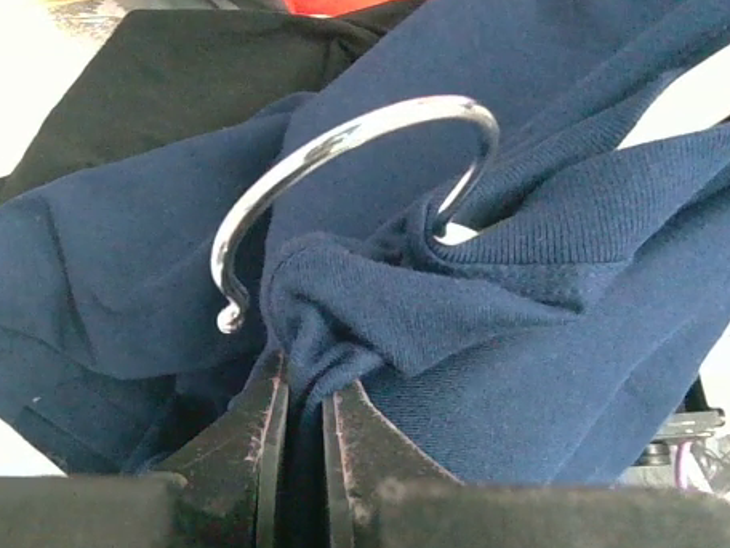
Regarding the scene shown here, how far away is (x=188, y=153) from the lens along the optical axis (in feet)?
0.92

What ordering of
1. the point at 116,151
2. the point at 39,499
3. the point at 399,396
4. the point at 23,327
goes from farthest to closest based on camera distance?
the point at 116,151 > the point at 23,327 > the point at 399,396 > the point at 39,499

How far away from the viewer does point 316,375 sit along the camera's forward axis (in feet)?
0.39

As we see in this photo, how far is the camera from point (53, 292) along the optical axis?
0.25 metres

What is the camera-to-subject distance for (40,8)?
1.566ft

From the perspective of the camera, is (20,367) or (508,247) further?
(20,367)

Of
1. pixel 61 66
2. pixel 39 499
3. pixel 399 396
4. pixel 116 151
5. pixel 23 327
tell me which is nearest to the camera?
pixel 39 499

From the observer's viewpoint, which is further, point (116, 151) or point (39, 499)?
point (116, 151)

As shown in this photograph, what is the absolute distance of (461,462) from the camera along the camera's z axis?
0.14 metres

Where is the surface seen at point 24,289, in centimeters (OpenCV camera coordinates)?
(-14.3, 0.6, 25.0)

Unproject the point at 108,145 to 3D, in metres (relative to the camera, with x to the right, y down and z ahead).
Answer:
(-0.130, -0.065, 0.306)

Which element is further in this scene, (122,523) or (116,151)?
(116,151)

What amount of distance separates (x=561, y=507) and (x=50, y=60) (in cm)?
53.2

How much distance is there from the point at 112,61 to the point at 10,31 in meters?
0.21

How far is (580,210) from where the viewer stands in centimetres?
14.4

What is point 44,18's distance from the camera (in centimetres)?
47.6

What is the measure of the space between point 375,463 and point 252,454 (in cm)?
1.8

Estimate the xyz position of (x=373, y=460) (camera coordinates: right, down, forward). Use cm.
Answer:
(0.1, 2.6, 8.7)

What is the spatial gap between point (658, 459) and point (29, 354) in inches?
13.67

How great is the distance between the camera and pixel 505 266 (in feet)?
0.47

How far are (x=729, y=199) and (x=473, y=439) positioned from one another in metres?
0.09

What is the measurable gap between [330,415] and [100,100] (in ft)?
0.89

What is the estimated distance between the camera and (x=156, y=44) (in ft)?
1.09
